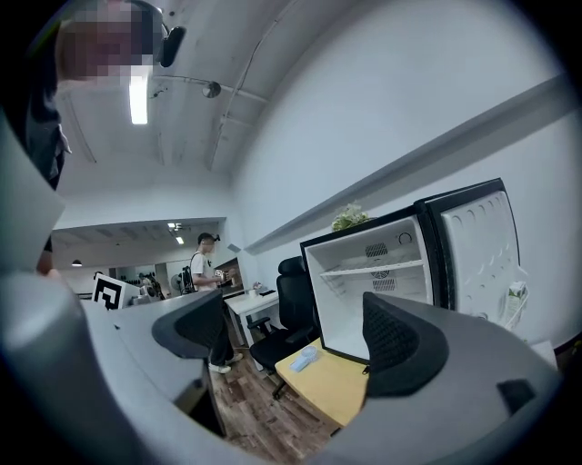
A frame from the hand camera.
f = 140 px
dist the surface at (174, 202) to the surface at (290, 104): 2.14 metres
the surface at (228, 114) depth (from camera): 1.37 metres
point-to-point distance the surface at (350, 170)–the surface at (221, 225): 2.56 metres
straight-line distance the surface at (311, 197) to the surface at (228, 114): 1.63 metres
depth at the surface at (290, 104): 1.00 metres
